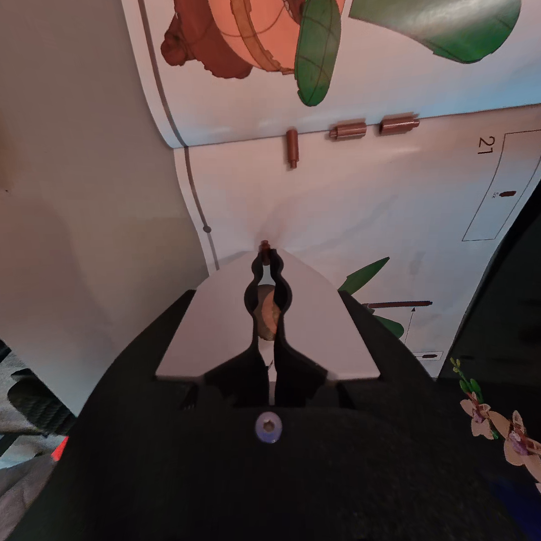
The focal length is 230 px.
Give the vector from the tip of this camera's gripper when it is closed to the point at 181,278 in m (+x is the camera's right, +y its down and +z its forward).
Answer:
(-0.061, 0.016, 0.014)

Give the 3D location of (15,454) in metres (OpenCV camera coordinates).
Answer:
(-2.240, 1.615, 1.997)

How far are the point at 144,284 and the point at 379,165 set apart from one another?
165mm

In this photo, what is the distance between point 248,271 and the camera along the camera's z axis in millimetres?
105

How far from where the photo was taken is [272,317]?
17.0 cm

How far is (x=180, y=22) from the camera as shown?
0.298 feet

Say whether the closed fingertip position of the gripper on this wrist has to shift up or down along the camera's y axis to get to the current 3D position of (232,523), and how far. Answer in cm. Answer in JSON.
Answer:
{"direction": "down", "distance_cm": 5.2}

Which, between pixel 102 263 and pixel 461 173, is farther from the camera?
pixel 102 263

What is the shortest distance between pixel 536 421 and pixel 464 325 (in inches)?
2.42

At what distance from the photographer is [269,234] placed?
137mm

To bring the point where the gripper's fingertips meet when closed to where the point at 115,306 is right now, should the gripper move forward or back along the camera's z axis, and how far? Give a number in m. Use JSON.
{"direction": "forward", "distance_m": 0.031}

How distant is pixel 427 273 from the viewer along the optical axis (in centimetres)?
14.6

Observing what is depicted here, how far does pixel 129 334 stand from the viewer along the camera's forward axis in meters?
0.189

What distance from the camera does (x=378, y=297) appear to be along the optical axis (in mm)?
157

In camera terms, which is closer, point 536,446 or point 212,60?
point 212,60

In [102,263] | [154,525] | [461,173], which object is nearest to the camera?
[154,525]

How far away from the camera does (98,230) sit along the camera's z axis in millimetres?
142

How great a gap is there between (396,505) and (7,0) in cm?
20.4

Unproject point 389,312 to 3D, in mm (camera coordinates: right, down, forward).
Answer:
(86, 30, 164)

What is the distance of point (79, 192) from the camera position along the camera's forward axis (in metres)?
0.130

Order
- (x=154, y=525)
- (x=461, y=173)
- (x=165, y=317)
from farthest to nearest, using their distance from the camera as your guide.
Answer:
1. (x=461, y=173)
2. (x=165, y=317)
3. (x=154, y=525)

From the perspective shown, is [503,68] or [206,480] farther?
[503,68]

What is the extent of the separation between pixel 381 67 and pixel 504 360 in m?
0.170

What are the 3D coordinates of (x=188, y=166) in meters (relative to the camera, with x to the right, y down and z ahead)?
(-0.043, -0.055, 0.119)

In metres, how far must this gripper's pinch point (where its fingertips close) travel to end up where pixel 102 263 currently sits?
0.113

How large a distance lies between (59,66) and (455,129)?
18.3 centimetres

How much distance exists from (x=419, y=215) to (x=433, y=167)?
25 millimetres
